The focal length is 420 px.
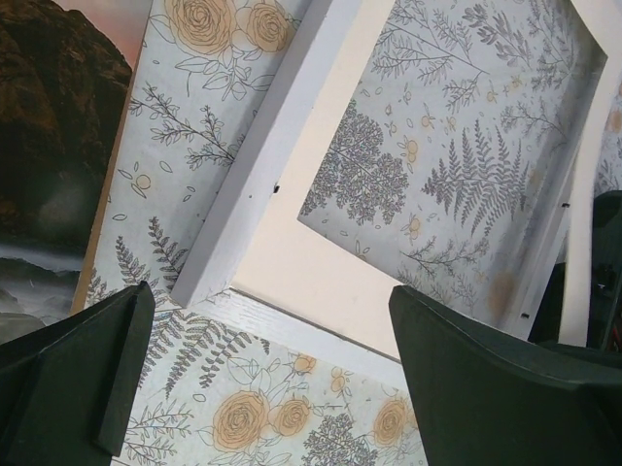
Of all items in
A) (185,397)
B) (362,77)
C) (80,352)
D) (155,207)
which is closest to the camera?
(80,352)

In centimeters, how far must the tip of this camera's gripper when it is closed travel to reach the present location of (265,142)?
9.7

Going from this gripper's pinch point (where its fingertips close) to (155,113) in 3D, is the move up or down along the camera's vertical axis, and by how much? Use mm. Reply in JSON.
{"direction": "up", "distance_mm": 81}

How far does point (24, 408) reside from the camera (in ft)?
0.227

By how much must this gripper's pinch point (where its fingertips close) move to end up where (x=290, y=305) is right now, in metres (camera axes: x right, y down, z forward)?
(0.002, 0.023, 0.100)

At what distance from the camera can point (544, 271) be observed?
422mm

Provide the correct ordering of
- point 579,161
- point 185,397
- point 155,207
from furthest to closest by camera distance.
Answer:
point 579,161
point 185,397
point 155,207

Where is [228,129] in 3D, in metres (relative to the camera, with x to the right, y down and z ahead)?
(-0.046, -0.058, 0.232)

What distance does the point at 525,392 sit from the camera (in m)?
0.073

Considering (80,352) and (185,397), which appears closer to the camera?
(80,352)

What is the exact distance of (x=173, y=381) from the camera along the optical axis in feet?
0.752

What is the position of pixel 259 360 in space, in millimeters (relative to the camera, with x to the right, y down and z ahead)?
(-33, 81, 262)

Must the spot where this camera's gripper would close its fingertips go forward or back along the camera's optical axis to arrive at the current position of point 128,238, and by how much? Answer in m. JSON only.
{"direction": "forward", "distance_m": 0.057}

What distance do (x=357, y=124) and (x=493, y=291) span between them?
0.233 m

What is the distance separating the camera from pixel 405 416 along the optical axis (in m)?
0.360

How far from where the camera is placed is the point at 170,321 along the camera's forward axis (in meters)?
0.224

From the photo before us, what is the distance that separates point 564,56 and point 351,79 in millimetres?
308

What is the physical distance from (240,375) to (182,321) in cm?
5.5

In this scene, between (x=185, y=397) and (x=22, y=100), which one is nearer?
(x=22, y=100)

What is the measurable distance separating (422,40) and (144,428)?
31.9 cm

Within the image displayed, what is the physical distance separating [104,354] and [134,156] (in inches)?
5.01

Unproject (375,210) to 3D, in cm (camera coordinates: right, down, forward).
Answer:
(4.6, -1.6, 30.7)

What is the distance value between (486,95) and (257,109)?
22.9 cm

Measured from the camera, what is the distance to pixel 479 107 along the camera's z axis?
368mm

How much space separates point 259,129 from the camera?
22.8 cm

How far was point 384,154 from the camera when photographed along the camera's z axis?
306 mm
